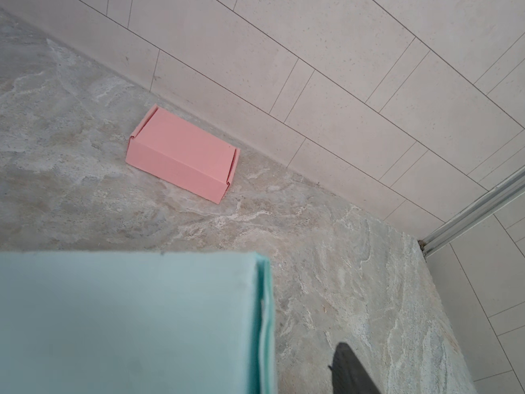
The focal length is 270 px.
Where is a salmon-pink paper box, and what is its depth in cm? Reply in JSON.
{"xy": [173, 150], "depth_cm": 40.9}
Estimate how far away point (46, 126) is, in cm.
37.3
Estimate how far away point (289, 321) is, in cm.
38.1
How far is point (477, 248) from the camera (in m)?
0.665
